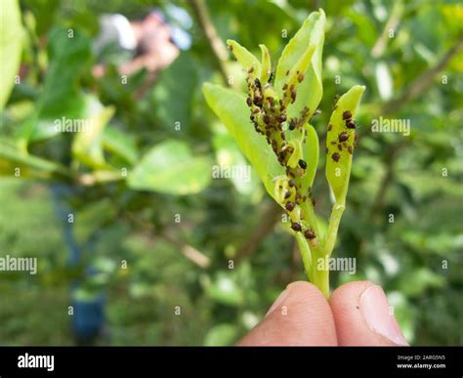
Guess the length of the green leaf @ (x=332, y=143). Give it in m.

0.023m or so.

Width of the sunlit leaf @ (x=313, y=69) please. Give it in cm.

I'd estimate 0.8cm.

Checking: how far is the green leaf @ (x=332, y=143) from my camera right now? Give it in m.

Its depth is about 0.181m.

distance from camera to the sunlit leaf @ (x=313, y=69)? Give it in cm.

Maybe 17.8cm.

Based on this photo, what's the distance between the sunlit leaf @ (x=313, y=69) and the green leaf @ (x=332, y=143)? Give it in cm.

~1.5cm

